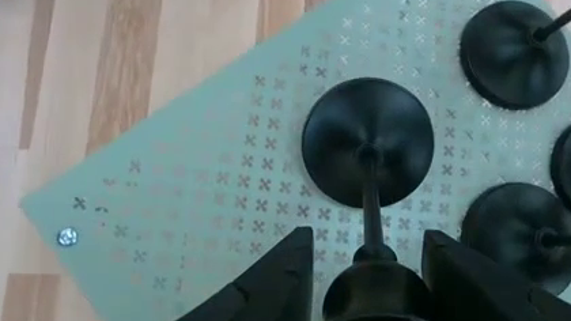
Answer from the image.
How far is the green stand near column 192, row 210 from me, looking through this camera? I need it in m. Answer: 0.234m from the camera.
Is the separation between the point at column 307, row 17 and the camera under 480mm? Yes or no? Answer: yes
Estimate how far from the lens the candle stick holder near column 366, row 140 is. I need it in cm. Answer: It's about 21.2cm away.
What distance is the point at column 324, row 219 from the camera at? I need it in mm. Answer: 236mm.
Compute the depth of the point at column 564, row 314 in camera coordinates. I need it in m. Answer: I'd say 0.060m.
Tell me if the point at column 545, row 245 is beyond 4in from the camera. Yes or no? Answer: yes
